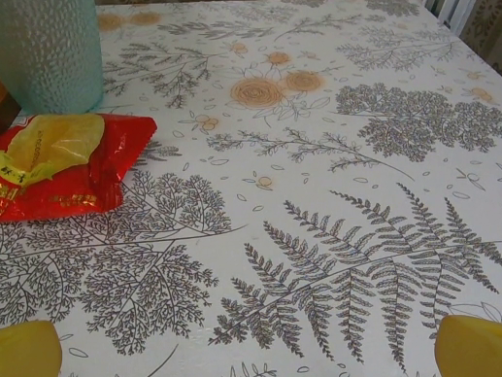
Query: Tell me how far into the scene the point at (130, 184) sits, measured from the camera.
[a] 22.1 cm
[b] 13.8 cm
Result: [a] 22.1 cm
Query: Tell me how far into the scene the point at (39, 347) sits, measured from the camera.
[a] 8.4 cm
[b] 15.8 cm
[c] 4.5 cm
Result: [a] 8.4 cm
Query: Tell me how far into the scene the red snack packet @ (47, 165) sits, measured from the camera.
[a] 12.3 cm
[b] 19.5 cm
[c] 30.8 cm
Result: [b] 19.5 cm
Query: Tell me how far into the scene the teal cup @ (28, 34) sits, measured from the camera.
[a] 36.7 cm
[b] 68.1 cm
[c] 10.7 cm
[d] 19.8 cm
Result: [d] 19.8 cm
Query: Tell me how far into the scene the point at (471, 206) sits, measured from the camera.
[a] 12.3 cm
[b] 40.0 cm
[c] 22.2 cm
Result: [c] 22.2 cm
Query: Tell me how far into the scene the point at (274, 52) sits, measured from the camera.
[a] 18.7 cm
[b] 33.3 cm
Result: [b] 33.3 cm
